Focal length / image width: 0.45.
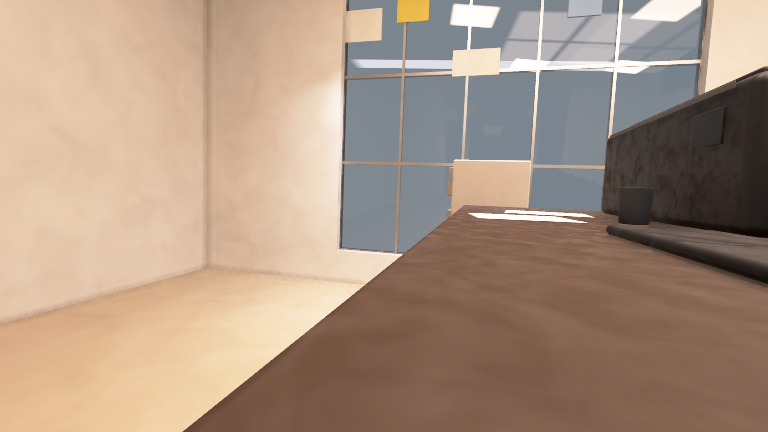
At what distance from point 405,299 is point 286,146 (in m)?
3.18

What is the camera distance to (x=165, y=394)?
1394 millimetres

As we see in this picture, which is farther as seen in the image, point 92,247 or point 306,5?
point 306,5

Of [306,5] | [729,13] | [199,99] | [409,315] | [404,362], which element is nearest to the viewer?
[404,362]

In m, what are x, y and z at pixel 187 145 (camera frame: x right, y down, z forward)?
(-1.750, -0.628, 3.192)

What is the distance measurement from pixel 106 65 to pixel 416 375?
3.23 meters

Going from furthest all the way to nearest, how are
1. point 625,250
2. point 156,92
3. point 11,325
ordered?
point 156,92 > point 11,325 > point 625,250

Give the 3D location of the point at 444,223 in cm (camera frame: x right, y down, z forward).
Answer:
(12.8, 1.6, 75.6)

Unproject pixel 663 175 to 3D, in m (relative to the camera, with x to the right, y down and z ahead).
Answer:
(0.779, -0.113, 0.999)

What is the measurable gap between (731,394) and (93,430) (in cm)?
164.0

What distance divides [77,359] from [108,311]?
693 mm

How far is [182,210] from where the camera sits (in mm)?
3178

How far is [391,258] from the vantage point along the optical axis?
3017 mm

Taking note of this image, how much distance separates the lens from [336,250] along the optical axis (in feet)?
10.30

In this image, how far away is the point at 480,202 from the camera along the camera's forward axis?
7.964 ft

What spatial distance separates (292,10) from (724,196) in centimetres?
329.6

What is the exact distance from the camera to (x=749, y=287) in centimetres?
28.4

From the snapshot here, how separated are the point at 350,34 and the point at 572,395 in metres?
3.37

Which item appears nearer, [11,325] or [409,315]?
[409,315]

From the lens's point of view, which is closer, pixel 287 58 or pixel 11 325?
pixel 11 325

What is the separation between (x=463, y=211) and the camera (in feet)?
4.15

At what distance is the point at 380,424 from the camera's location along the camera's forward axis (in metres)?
0.10

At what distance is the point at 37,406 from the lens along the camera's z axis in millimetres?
1292
